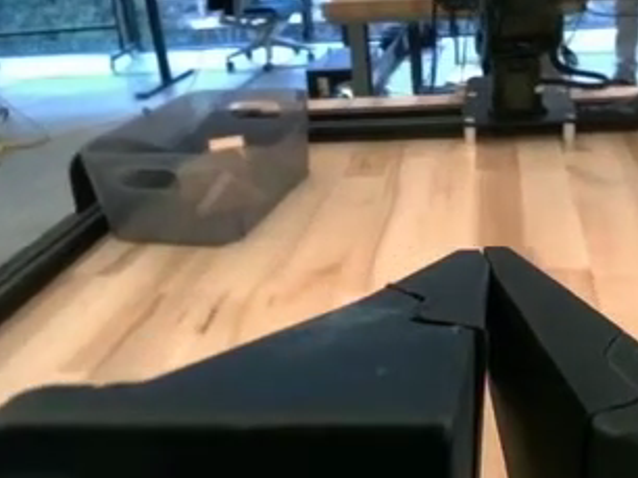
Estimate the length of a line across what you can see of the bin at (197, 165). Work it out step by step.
True size ≈ 20.1 cm
Edges: (89, 176), (308, 162)
Size in pixels = √((308 − 89)² + (176 − 162)²) = 219 px
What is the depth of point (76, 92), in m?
4.519
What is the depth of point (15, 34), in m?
4.746
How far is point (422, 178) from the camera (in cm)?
66.4
